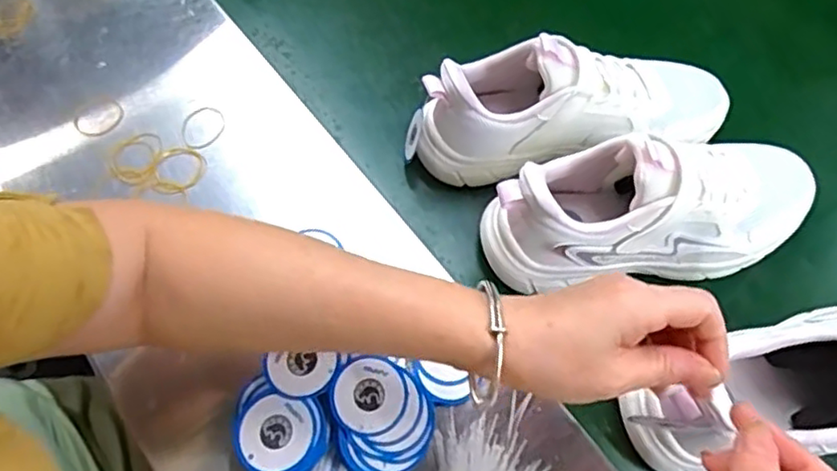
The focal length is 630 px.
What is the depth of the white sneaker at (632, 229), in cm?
47.9
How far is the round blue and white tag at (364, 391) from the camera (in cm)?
40.0
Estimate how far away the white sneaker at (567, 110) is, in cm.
51.3
